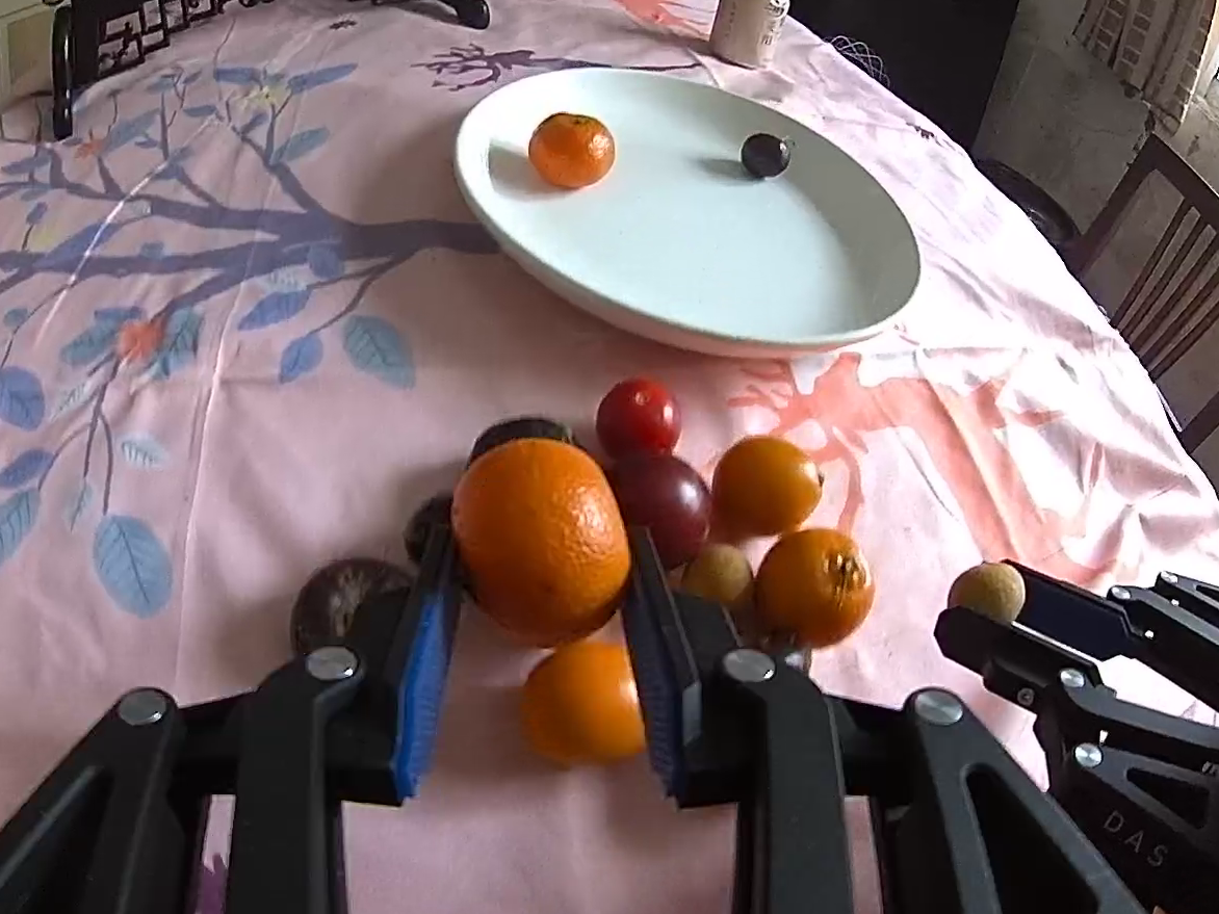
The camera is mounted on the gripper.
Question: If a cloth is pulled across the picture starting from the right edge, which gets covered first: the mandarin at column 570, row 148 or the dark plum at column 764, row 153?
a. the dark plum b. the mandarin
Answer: a

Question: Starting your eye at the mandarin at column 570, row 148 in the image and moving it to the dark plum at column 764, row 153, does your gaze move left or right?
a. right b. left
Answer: a

